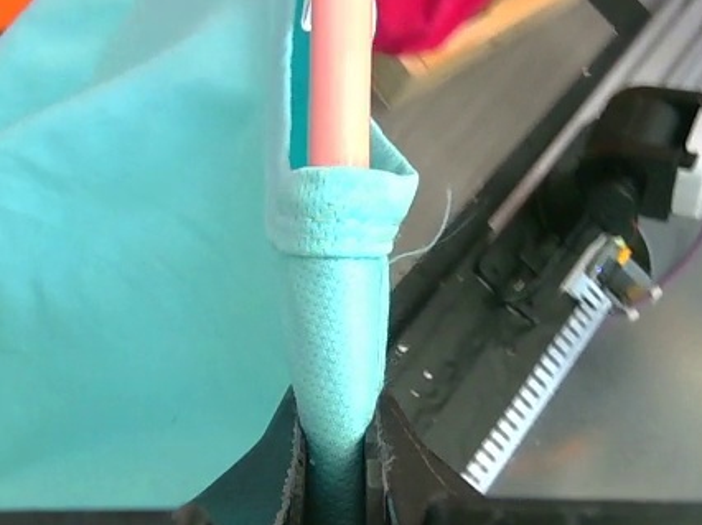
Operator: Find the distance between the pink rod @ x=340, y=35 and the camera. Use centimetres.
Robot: 11 cm.
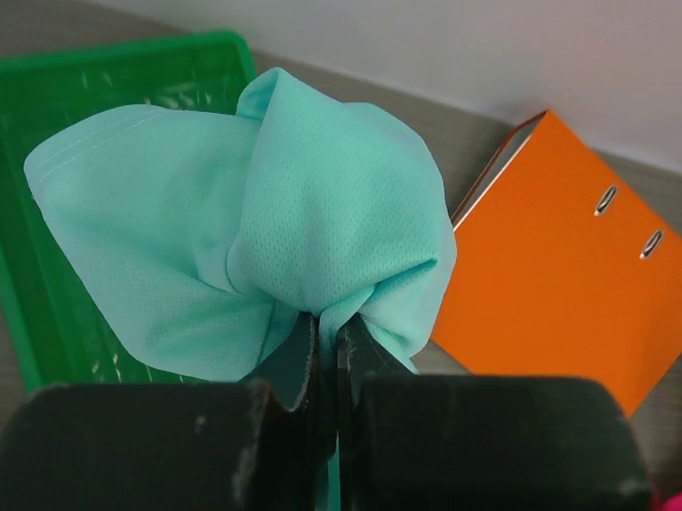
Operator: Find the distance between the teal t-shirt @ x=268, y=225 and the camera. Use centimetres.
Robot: 12 cm.
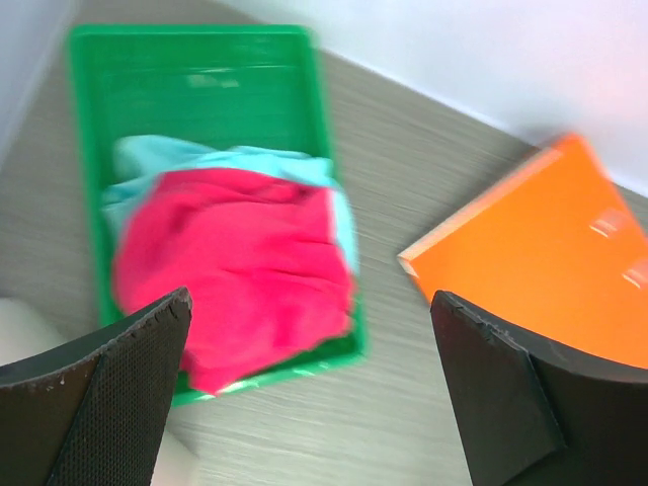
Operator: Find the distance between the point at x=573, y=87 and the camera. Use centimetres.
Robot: 47 cm.
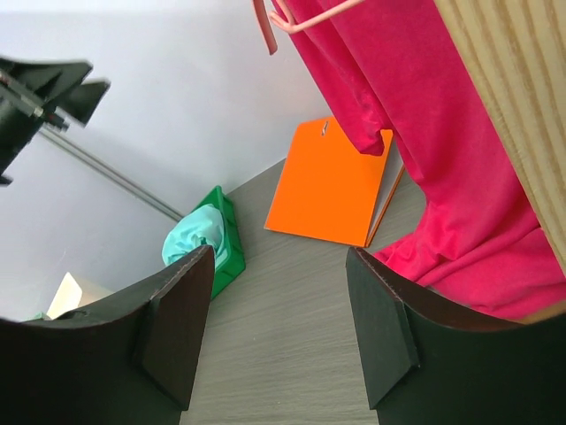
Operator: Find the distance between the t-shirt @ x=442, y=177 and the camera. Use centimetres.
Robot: 42 cm.
